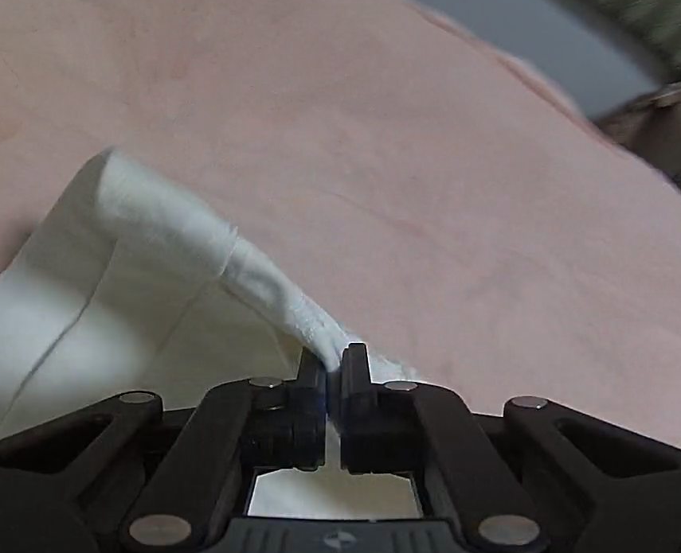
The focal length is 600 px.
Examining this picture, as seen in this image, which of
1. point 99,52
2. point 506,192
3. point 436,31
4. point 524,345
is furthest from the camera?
point 436,31

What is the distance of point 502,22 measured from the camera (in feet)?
4.072

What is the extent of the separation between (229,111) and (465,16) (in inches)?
44.12

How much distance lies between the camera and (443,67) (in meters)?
0.477

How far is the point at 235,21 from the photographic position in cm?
38.0

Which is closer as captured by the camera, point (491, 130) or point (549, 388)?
point (549, 388)

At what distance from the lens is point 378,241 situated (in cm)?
33.7

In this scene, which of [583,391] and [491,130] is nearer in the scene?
[583,391]

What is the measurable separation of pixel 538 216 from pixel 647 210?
18.1 centimetres

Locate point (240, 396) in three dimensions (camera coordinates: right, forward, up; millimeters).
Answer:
(-17, 98, -20)

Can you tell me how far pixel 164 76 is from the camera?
320mm

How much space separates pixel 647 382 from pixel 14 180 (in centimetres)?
41.4

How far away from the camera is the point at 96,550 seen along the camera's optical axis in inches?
2.22

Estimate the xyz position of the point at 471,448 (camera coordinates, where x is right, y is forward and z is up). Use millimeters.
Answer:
(19, 81, -25)

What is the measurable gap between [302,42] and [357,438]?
0.359m

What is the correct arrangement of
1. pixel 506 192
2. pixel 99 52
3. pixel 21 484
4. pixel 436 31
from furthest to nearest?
1. pixel 436 31
2. pixel 506 192
3. pixel 99 52
4. pixel 21 484

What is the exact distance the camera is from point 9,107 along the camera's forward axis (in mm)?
250

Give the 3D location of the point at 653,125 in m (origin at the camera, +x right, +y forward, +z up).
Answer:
(0.678, 1.125, 0.313)

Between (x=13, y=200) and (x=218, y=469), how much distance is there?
207mm

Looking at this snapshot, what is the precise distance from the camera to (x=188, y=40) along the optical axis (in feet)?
1.136

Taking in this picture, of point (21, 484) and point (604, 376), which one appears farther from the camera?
point (604, 376)

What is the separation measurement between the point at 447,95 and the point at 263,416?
407 mm

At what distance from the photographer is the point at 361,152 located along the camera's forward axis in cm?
37.0
